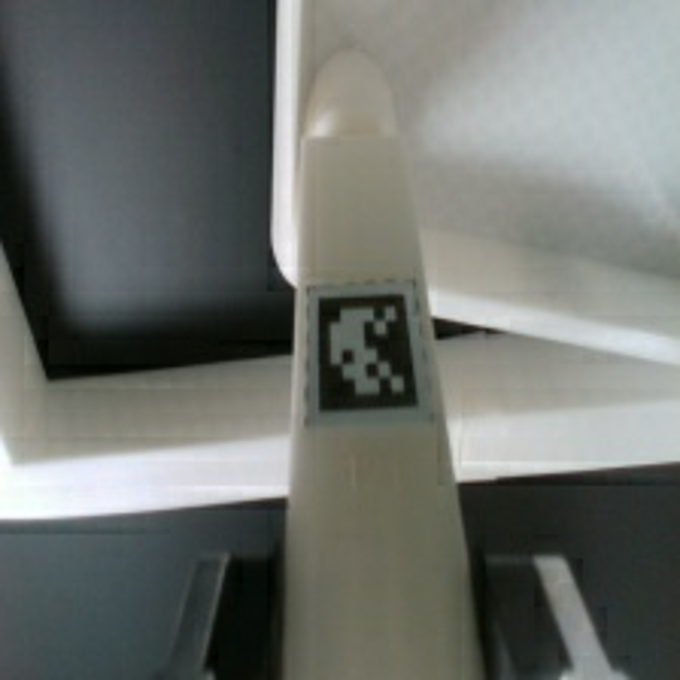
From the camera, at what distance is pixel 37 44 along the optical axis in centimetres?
17.2

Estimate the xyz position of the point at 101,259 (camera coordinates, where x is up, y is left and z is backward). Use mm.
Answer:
(18, 103, -204)

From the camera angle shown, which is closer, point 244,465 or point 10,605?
point 244,465

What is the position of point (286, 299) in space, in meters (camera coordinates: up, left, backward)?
(0.009, 0.025, -0.210)

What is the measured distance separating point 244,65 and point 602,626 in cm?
27.1

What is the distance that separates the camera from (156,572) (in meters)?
0.276

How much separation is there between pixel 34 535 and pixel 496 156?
265 millimetres

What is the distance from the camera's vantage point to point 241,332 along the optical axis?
0.216m

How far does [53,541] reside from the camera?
268 millimetres

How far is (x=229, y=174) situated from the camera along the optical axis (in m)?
0.190

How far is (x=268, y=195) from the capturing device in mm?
193

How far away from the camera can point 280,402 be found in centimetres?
20.7

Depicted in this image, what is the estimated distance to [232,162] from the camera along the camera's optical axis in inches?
7.39

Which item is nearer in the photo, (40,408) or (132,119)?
(132,119)

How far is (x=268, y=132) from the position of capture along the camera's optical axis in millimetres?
183

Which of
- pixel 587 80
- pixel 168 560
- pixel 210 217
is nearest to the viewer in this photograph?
pixel 587 80

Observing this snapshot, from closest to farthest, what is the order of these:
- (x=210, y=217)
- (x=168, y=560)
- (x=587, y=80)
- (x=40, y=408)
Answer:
(x=587, y=80) < (x=210, y=217) < (x=40, y=408) < (x=168, y=560)

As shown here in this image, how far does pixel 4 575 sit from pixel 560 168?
0.317 metres

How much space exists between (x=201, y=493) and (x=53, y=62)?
10.9 centimetres

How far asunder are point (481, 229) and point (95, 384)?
0.579ft

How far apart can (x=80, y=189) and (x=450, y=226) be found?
14.9cm

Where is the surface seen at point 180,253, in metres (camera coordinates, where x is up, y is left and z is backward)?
(0.019, 0.069, -0.202)
